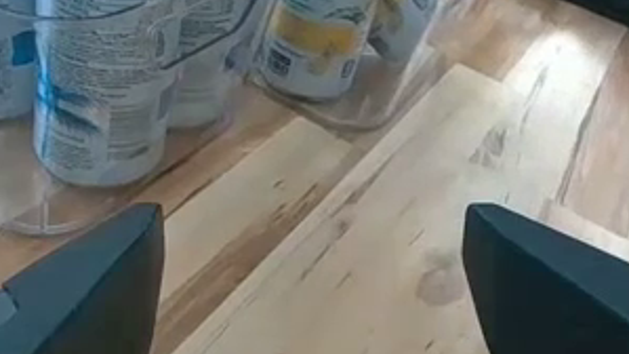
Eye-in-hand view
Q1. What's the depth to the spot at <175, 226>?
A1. About 11.3 inches.

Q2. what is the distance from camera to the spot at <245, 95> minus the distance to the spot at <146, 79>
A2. About 4.7 inches further away.

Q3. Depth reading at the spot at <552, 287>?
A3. Looks like 3.3 inches.

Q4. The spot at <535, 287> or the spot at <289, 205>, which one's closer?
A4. That's the spot at <535, 287>.

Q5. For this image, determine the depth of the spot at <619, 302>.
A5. I'd say 3.0 inches.

